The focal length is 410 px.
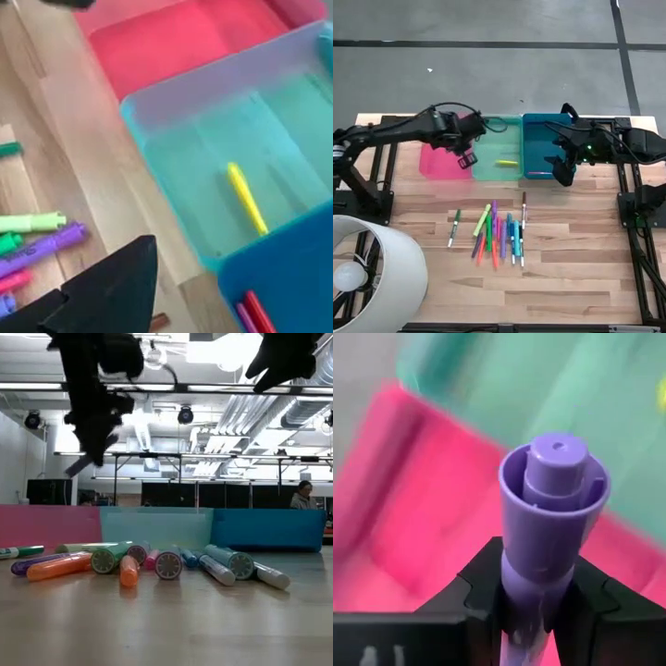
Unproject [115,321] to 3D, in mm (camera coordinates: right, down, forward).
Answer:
(-9, 29, 78)

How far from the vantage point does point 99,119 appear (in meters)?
0.47

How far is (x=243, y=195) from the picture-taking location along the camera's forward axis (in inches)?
15.52

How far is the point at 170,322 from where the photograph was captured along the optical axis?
353 millimetres

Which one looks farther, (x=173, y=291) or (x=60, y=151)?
(x=60, y=151)

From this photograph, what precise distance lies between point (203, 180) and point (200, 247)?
7.2 cm

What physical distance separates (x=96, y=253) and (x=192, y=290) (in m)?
0.10

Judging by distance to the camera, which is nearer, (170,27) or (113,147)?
(113,147)

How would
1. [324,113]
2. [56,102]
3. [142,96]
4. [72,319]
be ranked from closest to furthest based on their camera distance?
1. [72,319]
2. [142,96]
3. [324,113]
4. [56,102]

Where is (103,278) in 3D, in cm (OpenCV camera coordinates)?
(-1.2, 2.1, 8.1)

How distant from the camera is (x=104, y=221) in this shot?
0.41 metres

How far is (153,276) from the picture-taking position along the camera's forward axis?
10.2cm

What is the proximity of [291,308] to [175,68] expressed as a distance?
30.3cm

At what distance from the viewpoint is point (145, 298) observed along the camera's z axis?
3.73 inches

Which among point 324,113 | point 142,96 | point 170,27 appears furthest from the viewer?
point 170,27

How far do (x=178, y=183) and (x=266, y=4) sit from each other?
0.952 ft

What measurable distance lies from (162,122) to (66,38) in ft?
0.62

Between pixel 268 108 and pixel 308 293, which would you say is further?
pixel 268 108

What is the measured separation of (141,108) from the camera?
42.0 cm

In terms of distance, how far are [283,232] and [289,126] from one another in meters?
0.17

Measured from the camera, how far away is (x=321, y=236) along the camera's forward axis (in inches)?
14.31

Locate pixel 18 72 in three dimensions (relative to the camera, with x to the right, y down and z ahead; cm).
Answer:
(-17.3, -11.1, 52.2)

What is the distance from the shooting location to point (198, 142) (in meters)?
0.44
